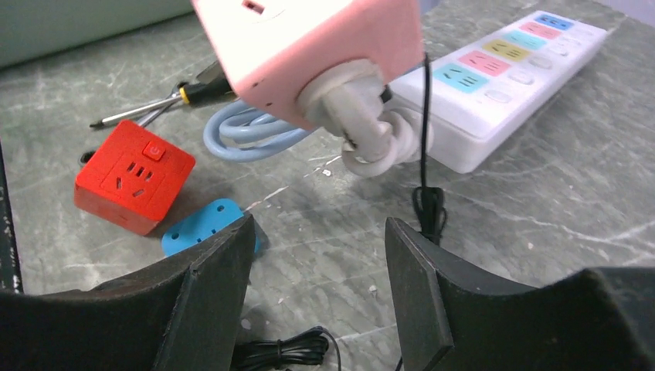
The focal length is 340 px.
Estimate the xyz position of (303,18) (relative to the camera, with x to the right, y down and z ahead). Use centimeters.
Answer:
(-0.9, -4.9, 9.9)

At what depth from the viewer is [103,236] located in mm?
281

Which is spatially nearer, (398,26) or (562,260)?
(398,26)

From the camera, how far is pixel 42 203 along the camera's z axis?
302mm

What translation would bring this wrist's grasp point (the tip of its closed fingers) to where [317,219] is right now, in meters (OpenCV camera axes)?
(-0.008, 0.011, 0.134)

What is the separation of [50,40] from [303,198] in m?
0.386

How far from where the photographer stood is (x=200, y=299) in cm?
8.9

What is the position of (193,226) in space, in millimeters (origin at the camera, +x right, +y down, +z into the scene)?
(-111, 34, 265)

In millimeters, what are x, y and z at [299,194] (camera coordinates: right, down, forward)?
(-30, 9, 298)

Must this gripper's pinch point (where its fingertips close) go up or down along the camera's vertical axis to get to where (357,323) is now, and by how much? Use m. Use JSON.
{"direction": "down", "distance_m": 0.080}

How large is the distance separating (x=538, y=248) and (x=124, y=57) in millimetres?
496

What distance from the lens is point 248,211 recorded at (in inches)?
11.42

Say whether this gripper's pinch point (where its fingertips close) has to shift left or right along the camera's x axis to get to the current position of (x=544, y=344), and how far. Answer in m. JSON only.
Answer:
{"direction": "right", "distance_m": 0.033}

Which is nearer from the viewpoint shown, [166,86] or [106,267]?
[106,267]

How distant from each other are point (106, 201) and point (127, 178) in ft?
0.065

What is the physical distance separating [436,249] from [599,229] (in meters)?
0.248

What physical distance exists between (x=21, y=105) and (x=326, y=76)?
17.28 inches

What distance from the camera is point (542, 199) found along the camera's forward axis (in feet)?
0.940

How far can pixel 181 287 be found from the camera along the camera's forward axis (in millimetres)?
79

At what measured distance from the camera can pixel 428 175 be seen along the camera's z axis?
0.304 metres

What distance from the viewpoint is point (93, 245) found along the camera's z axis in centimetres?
27.8

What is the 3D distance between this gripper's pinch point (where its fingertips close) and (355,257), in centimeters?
12.3

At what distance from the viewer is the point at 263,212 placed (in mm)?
289

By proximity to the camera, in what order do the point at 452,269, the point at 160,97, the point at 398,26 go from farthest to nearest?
1. the point at 160,97
2. the point at 398,26
3. the point at 452,269

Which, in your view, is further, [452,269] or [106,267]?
[106,267]

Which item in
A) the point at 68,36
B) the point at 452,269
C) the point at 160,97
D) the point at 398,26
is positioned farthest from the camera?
the point at 68,36

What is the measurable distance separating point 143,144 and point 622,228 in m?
0.381
